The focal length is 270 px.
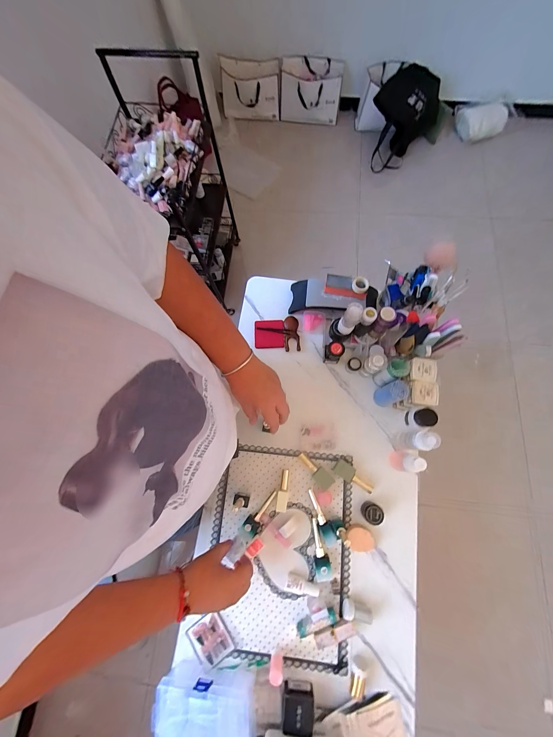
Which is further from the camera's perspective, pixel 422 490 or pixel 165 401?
pixel 422 490

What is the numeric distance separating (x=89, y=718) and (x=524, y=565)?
1.91 m

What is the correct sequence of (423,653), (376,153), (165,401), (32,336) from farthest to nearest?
(376,153), (423,653), (165,401), (32,336)

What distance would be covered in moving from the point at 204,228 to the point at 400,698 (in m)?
1.50

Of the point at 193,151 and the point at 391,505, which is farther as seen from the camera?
the point at 193,151

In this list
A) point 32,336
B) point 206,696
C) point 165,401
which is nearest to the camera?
point 32,336

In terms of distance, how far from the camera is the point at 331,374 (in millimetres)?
650

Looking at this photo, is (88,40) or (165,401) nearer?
(165,401)

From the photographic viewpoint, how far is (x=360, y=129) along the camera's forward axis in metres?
1.78

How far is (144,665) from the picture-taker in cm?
112.7

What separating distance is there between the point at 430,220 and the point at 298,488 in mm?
1763

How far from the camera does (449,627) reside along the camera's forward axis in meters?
1.21

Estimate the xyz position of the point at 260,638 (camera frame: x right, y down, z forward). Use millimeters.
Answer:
(-31, 512, 515)

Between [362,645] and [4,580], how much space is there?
0.62 m

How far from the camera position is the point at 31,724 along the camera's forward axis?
1.13 meters

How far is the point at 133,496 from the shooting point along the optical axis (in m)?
0.23

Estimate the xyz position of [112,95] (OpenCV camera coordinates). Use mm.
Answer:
(-585, -975, 969)

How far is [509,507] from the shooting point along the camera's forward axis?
1.21 m

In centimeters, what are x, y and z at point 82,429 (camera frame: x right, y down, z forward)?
(-13.6, 4.3, 18.9)

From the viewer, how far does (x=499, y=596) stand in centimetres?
117.1

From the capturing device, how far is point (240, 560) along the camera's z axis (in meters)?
0.51

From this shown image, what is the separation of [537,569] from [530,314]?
129.7cm

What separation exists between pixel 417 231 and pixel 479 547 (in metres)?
1.72
